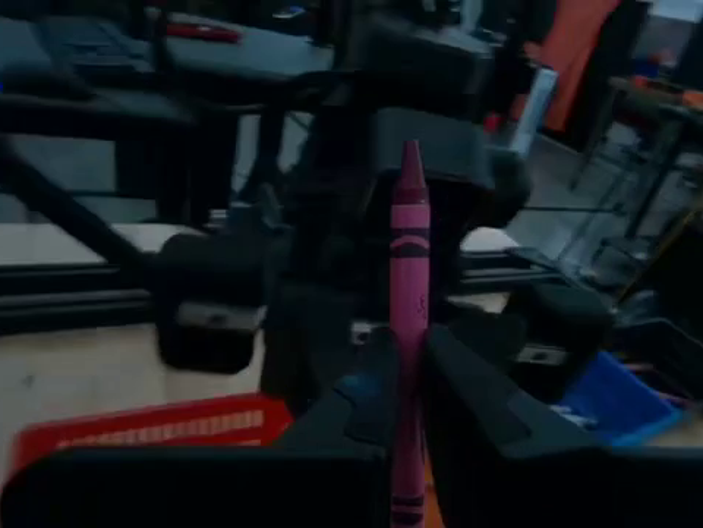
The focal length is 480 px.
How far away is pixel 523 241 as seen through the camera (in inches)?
121.98

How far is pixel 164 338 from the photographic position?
19.6 cm

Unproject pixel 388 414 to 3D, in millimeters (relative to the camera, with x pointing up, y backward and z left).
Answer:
(-21, -67, -5)

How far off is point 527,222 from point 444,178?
3.47m

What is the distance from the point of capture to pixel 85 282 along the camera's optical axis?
0.43 metres

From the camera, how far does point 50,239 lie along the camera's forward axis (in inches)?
19.53

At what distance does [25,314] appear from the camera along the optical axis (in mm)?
376

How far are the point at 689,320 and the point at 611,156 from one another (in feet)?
8.95

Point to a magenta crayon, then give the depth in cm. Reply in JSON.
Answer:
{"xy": [407, 279], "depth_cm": 9.9}

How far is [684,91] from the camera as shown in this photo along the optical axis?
3026mm

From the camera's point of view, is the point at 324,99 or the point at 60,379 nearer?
the point at 324,99

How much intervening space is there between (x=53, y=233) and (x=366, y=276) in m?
0.45

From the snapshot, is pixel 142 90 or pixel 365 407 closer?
pixel 365 407

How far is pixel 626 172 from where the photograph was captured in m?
4.16

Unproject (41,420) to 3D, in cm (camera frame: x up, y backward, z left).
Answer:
(-10.6, -32.2, 21.0)

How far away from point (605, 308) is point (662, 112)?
11.067 feet

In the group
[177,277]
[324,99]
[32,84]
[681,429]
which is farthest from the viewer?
[32,84]

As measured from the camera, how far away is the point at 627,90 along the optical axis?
3806mm
